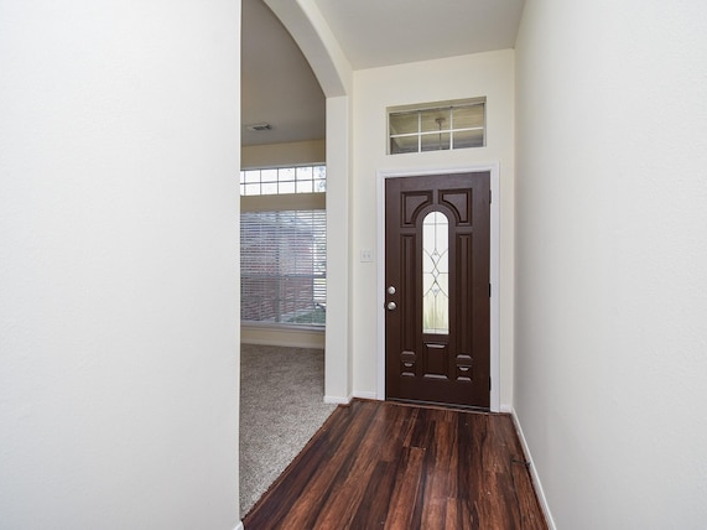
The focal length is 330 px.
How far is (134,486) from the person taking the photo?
1047mm

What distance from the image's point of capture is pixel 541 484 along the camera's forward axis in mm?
1661

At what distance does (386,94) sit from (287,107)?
1.43m

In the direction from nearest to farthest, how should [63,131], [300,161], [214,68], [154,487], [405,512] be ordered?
1. [63,131]
2. [154,487]
3. [214,68]
4. [405,512]
5. [300,161]

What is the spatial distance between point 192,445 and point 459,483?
4.77 ft

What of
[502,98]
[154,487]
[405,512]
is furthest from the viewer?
[502,98]

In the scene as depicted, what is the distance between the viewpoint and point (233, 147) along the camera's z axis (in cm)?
149

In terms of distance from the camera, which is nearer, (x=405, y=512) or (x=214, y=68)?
(x=214, y=68)

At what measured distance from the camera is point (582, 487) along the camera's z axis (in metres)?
1.13

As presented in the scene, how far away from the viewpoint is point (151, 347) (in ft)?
3.62

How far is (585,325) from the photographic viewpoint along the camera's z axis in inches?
44.7

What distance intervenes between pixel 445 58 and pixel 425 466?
3138mm

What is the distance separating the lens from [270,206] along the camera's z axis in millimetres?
5070

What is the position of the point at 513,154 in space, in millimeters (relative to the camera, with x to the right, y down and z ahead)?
(1331, -919, 2672)

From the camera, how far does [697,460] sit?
573 millimetres

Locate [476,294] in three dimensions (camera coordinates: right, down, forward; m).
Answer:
(1.06, 0.25, 2.78)

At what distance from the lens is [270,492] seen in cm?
183

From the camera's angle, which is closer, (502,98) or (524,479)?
(524,479)

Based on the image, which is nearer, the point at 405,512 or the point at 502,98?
the point at 405,512

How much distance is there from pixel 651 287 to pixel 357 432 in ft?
7.16

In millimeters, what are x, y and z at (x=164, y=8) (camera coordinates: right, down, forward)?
(-620, -847, 1124)

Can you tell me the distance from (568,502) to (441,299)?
1736mm

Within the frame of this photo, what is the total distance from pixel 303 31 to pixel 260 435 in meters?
2.84
